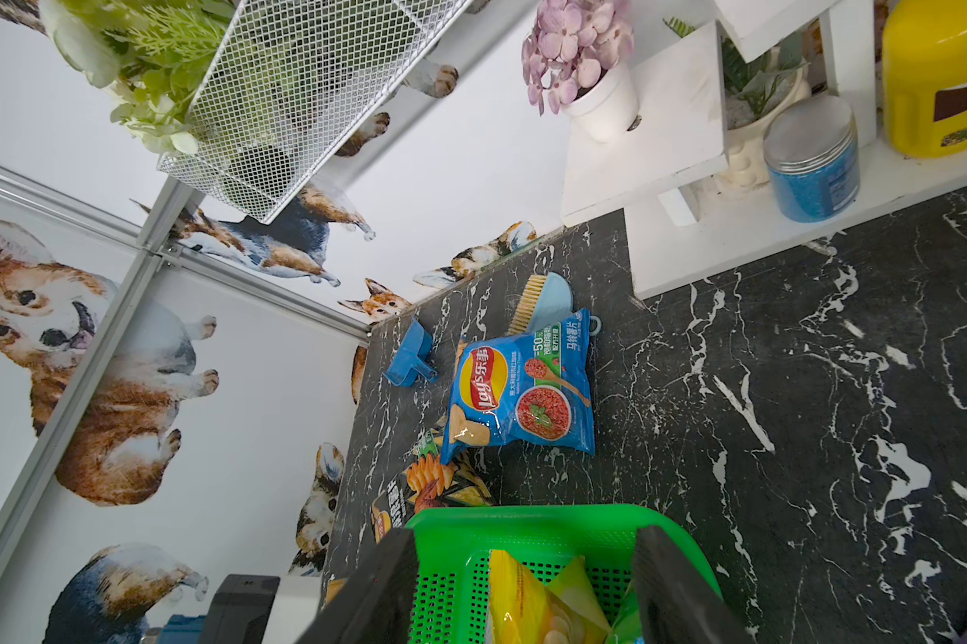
**In a horizontally flipped print of this photo, which half, right or left, should you tell a friend to check for the blue jar?**
left

**If each half of the frame held a separate inventory, which half's inventory, right or left, would be missing the blue jar?**
left

